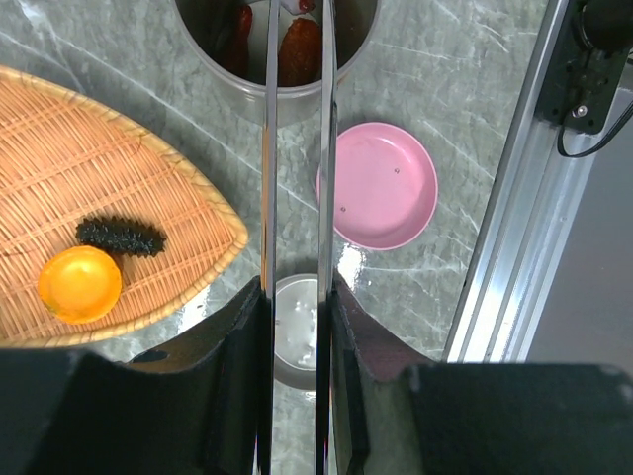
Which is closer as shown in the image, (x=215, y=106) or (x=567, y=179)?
(x=215, y=106)

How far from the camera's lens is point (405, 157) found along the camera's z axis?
1.187ft

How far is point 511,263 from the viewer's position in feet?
1.308

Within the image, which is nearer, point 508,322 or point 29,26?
point 29,26

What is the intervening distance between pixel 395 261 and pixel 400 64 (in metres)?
0.185

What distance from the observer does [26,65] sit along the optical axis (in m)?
0.318

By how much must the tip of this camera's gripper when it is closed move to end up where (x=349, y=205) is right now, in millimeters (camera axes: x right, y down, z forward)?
(38, -50, 211)

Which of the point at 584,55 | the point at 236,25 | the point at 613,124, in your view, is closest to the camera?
the point at 236,25

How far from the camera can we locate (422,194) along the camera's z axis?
1.192ft

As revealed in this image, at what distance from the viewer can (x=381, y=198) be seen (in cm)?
36.5

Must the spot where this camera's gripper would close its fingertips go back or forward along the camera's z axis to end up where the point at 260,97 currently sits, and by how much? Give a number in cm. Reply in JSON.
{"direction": "forward", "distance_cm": 6.2}

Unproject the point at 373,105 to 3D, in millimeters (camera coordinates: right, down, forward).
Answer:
(54, -124, 356)

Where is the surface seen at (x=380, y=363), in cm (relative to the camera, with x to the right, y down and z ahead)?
(1.2, 2.3, 7.1)

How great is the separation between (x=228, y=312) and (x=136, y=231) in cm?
26.1

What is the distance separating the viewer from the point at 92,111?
0.956 feet

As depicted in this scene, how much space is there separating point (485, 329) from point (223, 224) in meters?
0.291

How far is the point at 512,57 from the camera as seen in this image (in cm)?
36.3

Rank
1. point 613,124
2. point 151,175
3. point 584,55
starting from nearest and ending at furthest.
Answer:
point 151,175 < point 584,55 < point 613,124

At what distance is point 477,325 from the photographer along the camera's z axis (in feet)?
1.334

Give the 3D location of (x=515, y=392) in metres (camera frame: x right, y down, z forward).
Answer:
(0.017, 0.013, 0.032)

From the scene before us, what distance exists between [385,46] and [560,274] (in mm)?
295

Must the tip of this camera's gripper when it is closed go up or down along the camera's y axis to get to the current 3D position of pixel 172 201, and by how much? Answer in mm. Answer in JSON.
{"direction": "up", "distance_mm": 51}

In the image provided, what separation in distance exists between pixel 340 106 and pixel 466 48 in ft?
0.426

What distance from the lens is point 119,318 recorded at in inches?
13.51

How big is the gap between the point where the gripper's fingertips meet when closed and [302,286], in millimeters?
224

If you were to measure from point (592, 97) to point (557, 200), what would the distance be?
10.1 centimetres

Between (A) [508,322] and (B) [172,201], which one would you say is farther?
(A) [508,322]
